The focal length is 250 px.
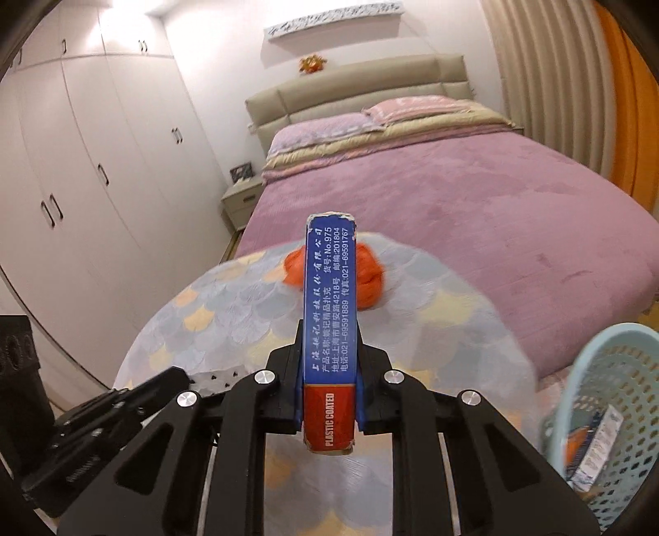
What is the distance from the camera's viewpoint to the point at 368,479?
14.2cm

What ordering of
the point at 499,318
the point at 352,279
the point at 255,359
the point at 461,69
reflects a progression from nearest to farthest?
the point at 352,279
the point at 499,318
the point at 255,359
the point at 461,69

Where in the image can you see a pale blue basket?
(609, 371)

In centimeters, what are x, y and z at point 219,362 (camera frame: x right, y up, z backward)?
(-13.4, -11.3, -27.2)

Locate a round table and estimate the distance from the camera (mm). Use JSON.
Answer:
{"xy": [433, 330], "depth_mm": 224}

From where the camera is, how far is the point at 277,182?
4.549 feet

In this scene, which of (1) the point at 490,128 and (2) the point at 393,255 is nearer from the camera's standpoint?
(2) the point at 393,255

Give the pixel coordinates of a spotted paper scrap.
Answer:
(214, 377)

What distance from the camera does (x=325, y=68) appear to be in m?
1.61

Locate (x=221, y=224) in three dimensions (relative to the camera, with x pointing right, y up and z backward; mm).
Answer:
(-924, 375, -2011)

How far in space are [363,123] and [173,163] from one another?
1.32m

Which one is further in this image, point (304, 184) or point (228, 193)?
point (228, 193)

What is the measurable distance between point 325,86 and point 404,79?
633mm

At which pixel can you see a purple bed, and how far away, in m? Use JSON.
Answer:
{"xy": [473, 198], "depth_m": 0.708}

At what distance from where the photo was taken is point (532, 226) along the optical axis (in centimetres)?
52.8

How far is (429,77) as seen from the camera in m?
1.51

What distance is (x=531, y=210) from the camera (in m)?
0.58

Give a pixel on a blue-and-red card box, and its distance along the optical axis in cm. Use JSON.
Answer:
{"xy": [329, 313], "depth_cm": 8.2}

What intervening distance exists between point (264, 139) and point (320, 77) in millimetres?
678

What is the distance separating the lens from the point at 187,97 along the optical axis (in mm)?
1607

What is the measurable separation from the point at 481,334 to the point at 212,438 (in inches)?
8.97

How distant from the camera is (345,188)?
1029 mm
